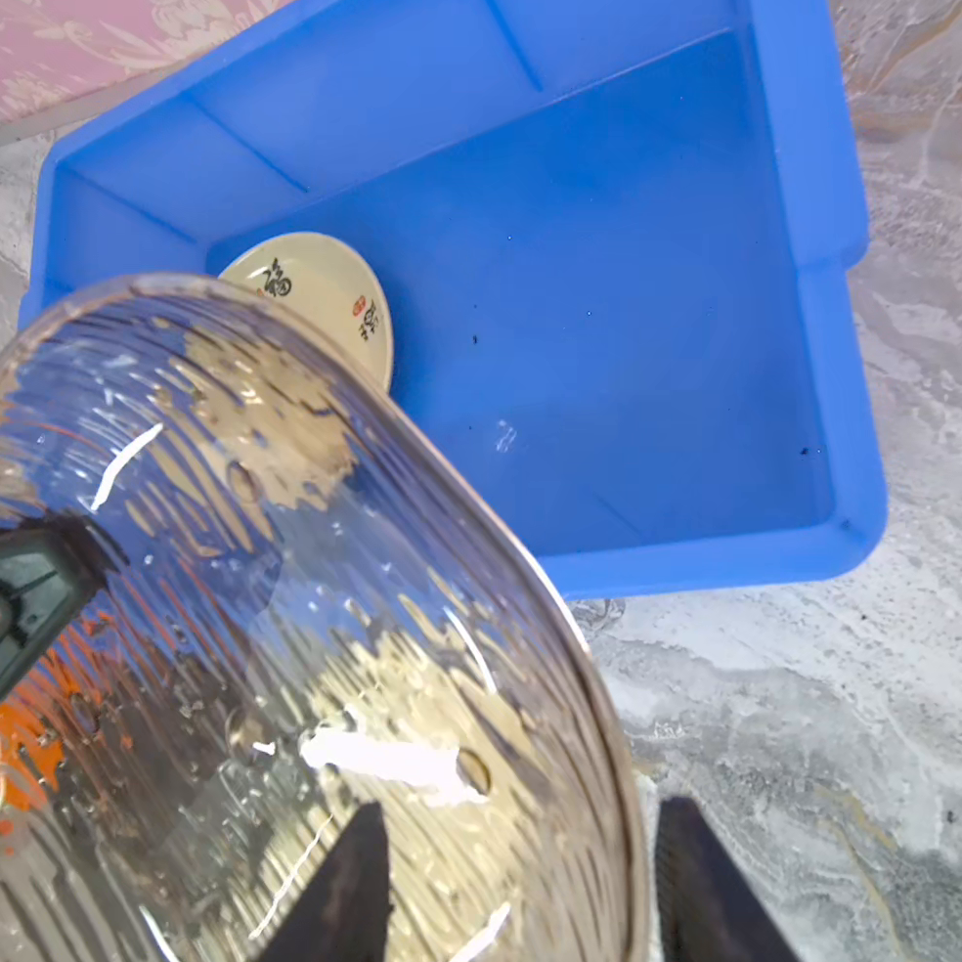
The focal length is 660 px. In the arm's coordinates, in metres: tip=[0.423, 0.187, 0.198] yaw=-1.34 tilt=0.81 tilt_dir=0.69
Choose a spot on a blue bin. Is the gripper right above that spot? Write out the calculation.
Blue bin: pixel (549, 107)
Spot straight below the gripper: (715, 715)
Offset right in the picture ≈ -0.060 m
Offset up in the picture ≈ 0.264 m
Picture right, in the arm's axes = (cos(yaw), sin(yaw)) = (cos(-1.34), sin(-1.34)) = (0.229, -0.973)
Picture up, in the arm's axes = (-sin(yaw), cos(yaw)) = (0.973, 0.229)
Move = offset right * picture right + offset up * picture up = -0.060 * (0.229, -0.973) + 0.264 * (0.973, 0.229) = (0.243, 0.119) m
Goal = tip + move = (0.423, 0.187) + (0.243, 0.119) = (0.666, 0.306) m
Distance to move = sqrt(0.243^2 + 0.119^2) = 0.271 m
Lined up (within 0.02 m)? 0.271 >= 0.02, so no
